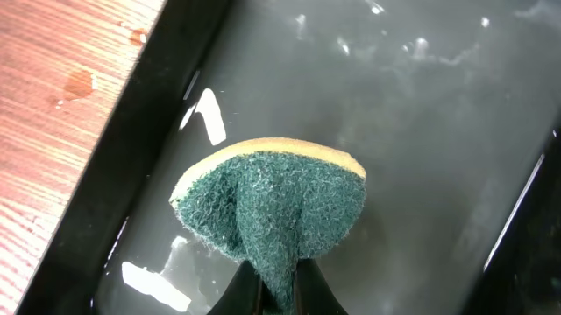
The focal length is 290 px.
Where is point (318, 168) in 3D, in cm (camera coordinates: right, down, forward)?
(1.1, 0.3, 8.4)

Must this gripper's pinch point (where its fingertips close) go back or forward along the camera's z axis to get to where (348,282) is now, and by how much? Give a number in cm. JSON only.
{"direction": "forward", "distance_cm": 4.6}

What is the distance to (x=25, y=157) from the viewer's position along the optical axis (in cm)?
15.4

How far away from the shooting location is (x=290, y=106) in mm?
144

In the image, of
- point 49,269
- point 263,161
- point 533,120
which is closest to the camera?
point 263,161

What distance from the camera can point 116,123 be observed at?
0.111m

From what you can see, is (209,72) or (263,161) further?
(209,72)

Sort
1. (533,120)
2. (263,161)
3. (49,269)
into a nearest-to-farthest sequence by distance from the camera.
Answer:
1. (263,161)
2. (49,269)
3. (533,120)

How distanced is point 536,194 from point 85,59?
0.237 metres

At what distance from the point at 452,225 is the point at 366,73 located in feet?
0.283

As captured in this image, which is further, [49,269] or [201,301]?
[201,301]

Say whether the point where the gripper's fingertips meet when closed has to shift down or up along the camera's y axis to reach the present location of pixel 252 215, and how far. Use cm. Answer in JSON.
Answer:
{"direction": "up", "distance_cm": 1.7}

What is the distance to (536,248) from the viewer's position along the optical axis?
0.120 metres

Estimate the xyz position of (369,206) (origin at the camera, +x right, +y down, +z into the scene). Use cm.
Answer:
(4.4, 2.4, 14.2)

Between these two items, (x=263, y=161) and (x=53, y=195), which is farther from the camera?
(x=53, y=195)

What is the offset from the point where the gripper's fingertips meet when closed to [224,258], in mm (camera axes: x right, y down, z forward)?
(-28, 18, 50)

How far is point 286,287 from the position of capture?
8.0 cm

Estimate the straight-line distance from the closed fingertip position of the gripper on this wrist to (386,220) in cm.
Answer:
7.0

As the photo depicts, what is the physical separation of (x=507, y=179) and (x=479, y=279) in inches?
2.00

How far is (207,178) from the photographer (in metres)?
0.083

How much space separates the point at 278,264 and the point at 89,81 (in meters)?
0.145

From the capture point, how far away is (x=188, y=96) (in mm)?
145

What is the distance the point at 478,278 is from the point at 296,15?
159mm

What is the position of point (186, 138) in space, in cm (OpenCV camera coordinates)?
(-4.9, -1.0, 14.7)

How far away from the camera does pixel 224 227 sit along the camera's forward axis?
87 mm

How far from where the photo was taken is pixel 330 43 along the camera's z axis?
0.471ft

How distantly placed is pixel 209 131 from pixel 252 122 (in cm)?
2.3
